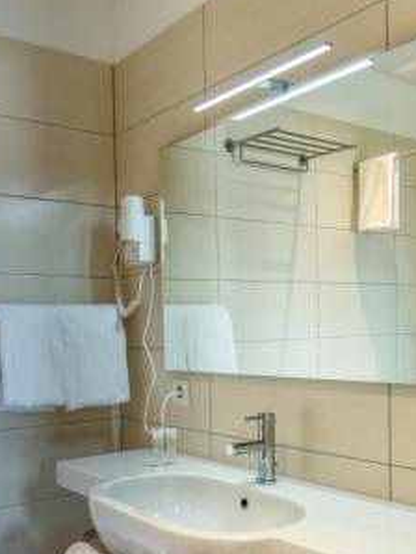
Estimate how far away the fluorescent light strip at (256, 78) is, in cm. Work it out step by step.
Edges: (194, 110), (331, 45)
True size ≈ 37.7 cm
Size in the image = √((331 − 194)² + (110 − 45)²) = 152 px
Focal length ≈ 630 px
Depth = focal length × true size / size in the image = 630 × 37.7 / 152 = 156.3 cm
